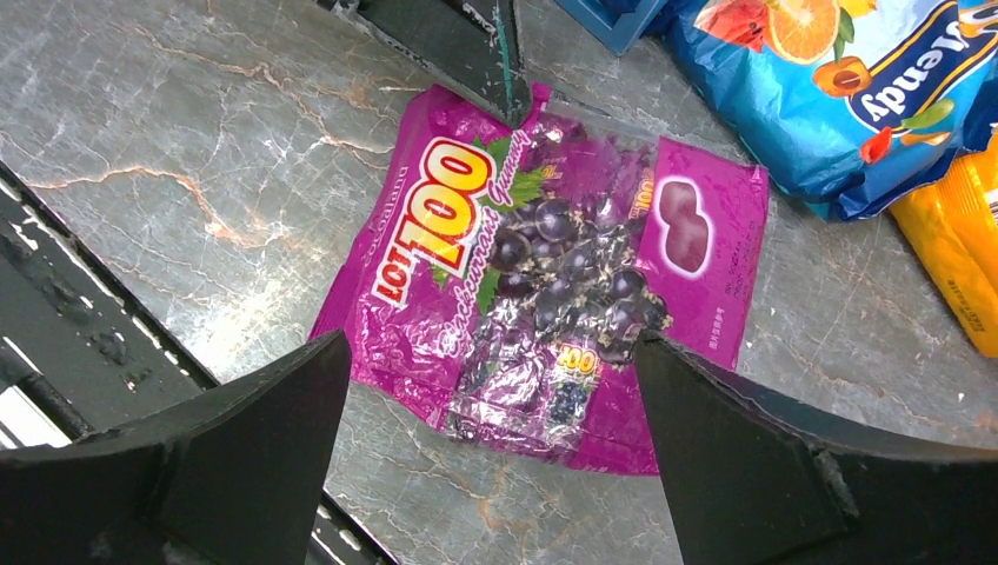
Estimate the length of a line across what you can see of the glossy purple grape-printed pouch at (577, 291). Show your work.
Physical span ≈ 14.8 cm
Opposite edges: (371, 215), (737, 351)
Span in the image = √((737 - 371)² + (351 - 215)²) = 390 px
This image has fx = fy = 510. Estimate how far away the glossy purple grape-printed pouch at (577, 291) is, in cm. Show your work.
Distance from the camera = focal length · physical span / span in the image = 510 · 14.8 / 390 = 19.4 cm
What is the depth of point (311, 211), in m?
0.237
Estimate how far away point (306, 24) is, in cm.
25.4
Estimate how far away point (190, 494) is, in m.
0.072
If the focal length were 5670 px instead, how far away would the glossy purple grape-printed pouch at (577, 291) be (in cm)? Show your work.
Distance from the camera = focal length · physical span / span in the image = 5670 · 14.8 / 390 = 215.2 cm
